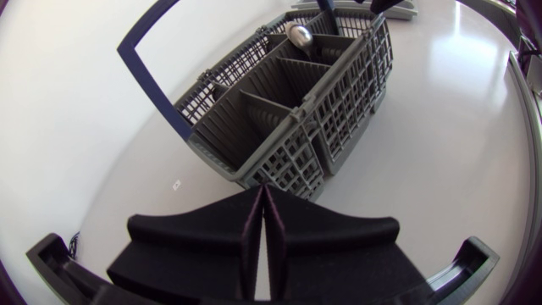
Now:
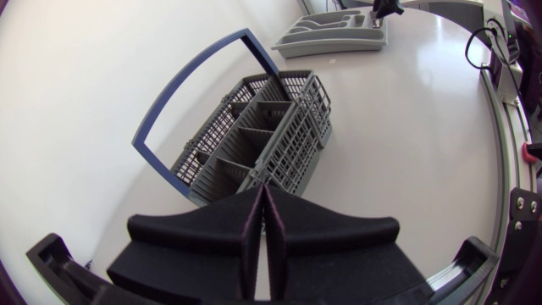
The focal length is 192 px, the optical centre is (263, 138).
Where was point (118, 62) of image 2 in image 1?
[121, 14]
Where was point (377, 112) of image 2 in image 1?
[415, 74]
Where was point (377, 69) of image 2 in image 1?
[409, 35]
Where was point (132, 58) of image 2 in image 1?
[137, 11]
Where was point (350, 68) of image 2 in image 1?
hidden
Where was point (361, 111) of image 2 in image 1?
[398, 71]
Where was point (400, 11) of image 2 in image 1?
out of view
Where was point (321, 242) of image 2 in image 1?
on the gripper
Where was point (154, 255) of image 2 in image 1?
on the gripper
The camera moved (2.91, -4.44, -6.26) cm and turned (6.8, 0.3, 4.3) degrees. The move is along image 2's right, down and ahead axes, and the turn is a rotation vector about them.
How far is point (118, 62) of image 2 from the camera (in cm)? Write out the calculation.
Match in image 1: (121, 14)
Lens distortion: too large to triangulate
Depth ≈ 48.4 cm
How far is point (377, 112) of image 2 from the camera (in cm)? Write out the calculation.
Match in image 1: (415, 74)
Lens distortion: too large to triangulate
Depth ≈ 29.1 cm
